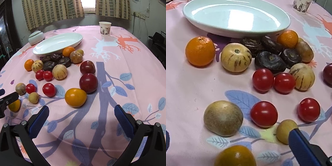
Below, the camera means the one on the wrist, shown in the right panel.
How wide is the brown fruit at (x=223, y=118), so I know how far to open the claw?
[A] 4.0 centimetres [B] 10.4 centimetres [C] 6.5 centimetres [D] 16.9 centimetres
[A] 4.0 centimetres
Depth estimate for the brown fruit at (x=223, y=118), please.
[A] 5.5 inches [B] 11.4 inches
[A] 5.5 inches
